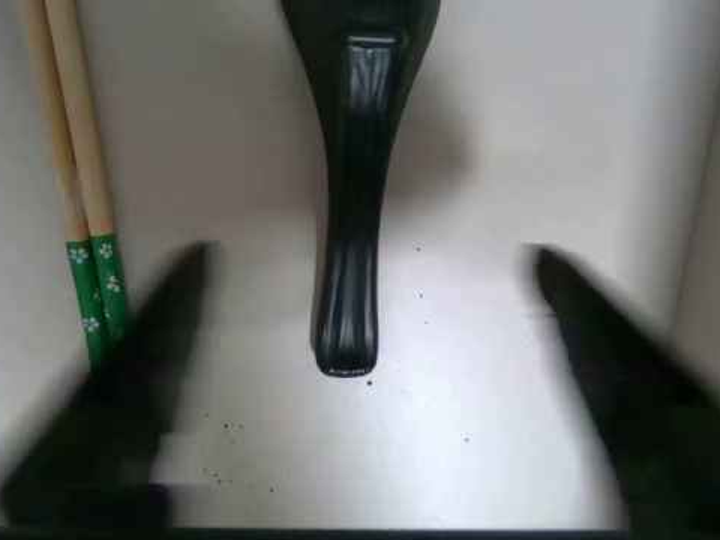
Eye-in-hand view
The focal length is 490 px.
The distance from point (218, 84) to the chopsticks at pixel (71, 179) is six centimetres.
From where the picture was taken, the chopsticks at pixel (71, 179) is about fifteen centimetres away.
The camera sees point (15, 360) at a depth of seventeen centimetres.
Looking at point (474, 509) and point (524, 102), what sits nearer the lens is point (524, 102).
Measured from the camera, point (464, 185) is eighteen centimetres away.
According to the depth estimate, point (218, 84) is sixteen centimetres from the camera.
